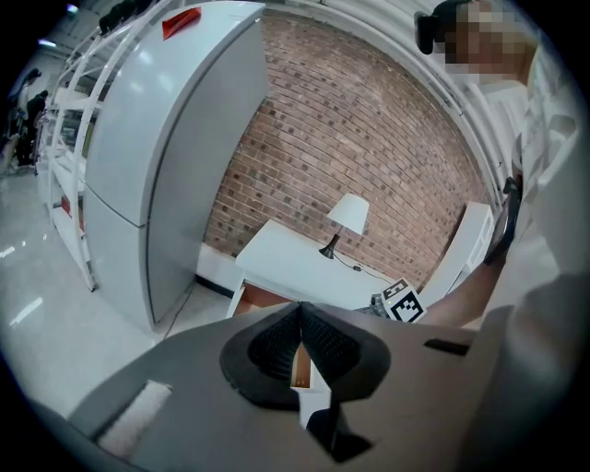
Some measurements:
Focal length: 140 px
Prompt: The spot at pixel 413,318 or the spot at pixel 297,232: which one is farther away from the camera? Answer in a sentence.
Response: I'd go with the spot at pixel 297,232.

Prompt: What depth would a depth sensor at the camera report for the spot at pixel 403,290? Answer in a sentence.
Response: The depth is 0.198 m.

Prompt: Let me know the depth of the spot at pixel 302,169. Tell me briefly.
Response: Roughly 0.846 m.

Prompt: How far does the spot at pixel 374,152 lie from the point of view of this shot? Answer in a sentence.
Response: The camera is 0.828 m from the spot at pixel 374,152.

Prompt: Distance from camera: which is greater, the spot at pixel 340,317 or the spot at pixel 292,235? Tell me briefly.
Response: The spot at pixel 292,235, I'd say.

